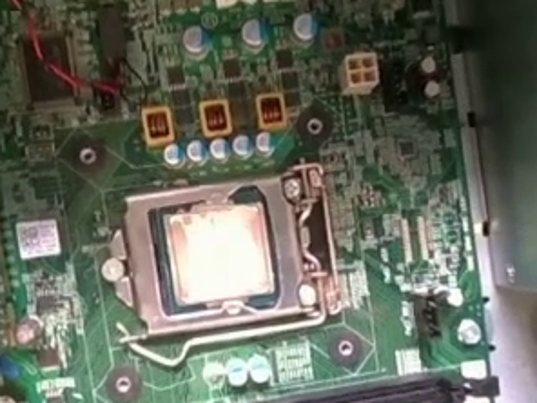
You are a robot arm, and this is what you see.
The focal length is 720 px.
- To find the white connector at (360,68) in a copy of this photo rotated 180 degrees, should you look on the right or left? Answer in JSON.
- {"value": "left"}
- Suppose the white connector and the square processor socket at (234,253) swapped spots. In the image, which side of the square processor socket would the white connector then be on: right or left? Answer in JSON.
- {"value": "left"}
